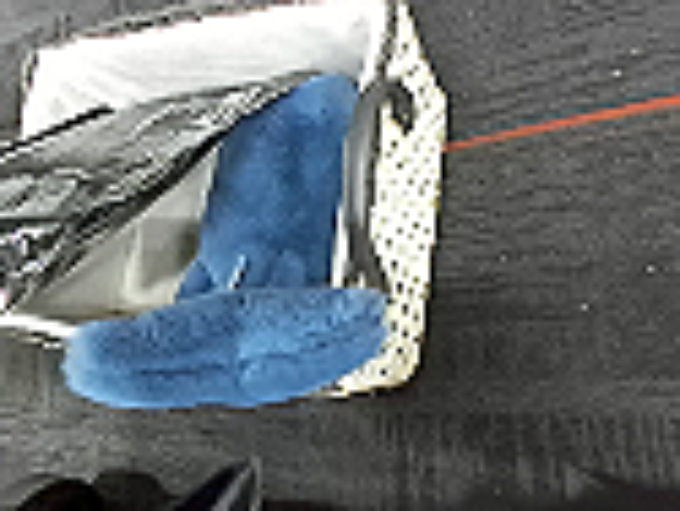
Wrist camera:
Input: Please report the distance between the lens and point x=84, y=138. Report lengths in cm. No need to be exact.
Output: Close to 39 cm.
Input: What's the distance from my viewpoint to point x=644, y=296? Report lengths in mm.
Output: Maybe 376 mm.
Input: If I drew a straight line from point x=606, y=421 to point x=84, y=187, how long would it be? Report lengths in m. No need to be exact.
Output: approx 0.42 m
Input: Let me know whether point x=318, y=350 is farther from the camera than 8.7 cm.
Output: Yep
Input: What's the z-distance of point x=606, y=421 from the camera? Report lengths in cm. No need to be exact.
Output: Point x=606, y=421 sits about 37 cm away.
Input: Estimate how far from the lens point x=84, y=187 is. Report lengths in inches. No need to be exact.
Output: That's 12 in.
